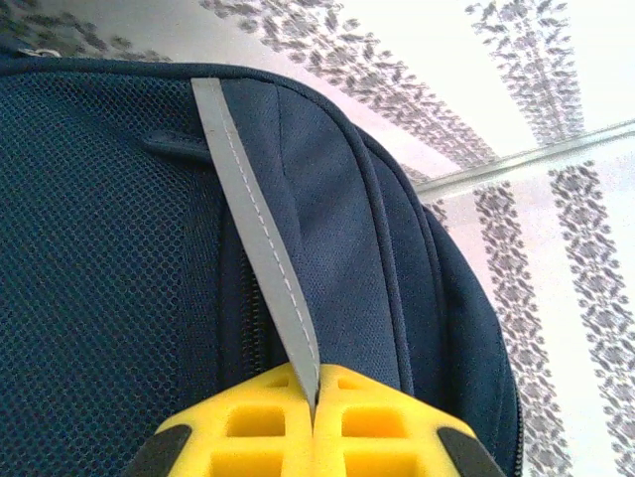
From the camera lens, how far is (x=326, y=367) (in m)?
0.087

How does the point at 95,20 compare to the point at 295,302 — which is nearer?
the point at 295,302

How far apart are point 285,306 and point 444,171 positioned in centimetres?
74.7

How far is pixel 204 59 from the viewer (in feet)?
1.056

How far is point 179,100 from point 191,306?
0.067 metres

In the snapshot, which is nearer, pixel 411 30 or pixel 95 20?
pixel 95 20

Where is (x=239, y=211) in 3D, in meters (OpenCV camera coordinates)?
(-0.016, -0.007, 0.089)

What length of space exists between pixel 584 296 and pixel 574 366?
0.405ft

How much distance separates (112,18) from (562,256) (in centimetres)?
74.9

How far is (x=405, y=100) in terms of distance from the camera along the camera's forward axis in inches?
17.78

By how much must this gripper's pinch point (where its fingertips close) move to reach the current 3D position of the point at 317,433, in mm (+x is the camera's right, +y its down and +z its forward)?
(0, -3, -31)

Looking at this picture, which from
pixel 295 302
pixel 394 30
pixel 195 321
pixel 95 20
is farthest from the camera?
pixel 394 30

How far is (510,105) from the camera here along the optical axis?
0.504 meters

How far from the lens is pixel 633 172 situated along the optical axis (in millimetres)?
634

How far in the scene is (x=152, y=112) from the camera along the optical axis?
125 mm

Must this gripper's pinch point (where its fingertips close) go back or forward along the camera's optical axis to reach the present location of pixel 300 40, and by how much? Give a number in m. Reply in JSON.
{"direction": "forward", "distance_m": 0.223}

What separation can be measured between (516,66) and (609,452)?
65.1cm

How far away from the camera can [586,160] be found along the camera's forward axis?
67.2 centimetres

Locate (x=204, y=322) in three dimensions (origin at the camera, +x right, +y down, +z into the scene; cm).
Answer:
(-2.9, 2.2, 10.7)

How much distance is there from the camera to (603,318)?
654 mm

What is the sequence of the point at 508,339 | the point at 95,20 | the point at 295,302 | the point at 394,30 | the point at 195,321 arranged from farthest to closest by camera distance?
the point at 508,339 > the point at 394,30 > the point at 95,20 > the point at 195,321 > the point at 295,302

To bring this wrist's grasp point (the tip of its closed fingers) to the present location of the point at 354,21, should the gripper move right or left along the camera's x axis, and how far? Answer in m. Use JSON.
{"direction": "right", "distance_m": 0.034}

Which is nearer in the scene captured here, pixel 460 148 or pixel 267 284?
pixel 267 284

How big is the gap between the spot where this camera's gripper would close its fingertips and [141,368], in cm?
4.7

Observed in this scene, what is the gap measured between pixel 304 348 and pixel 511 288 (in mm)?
772

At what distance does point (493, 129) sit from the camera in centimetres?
58.1

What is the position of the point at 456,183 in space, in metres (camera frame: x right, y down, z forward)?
(0.298, -0.119, 0.796)
